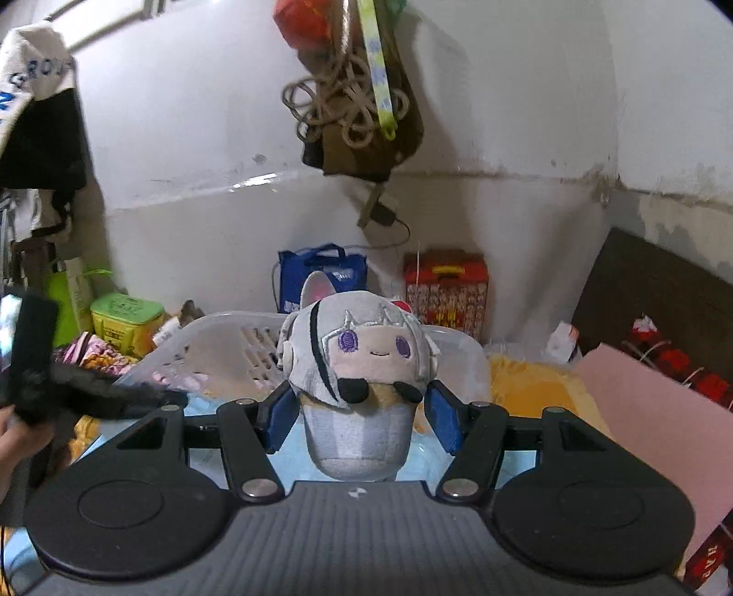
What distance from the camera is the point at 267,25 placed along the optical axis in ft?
2.350

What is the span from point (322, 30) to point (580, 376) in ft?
3.395

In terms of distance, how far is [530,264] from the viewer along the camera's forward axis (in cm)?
101.7

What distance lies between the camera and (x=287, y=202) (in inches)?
36.99

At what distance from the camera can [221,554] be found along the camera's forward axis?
1.50 inches

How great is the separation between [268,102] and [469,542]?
3.386 feet

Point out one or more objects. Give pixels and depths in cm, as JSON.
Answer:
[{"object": "grey plush", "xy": [362, 367], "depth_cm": 11.3}, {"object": "basket", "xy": [220, 339], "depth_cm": 32.2}]

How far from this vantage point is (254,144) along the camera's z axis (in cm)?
86.9

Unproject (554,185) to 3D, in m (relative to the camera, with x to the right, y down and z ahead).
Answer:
(0.612, -0.383, 0.909)

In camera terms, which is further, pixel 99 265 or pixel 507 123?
pixel 99 265

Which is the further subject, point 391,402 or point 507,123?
point 507,123

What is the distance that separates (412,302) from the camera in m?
1.019

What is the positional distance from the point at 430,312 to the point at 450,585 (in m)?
1.020

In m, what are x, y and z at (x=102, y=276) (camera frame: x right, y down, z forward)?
(-0.962, -0.113, 0.998)

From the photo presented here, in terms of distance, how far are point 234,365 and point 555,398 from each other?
0.668 meters

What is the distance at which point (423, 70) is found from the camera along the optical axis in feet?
2.582

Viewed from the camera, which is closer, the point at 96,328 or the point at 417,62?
the point at 417,62

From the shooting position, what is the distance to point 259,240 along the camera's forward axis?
0.981 m
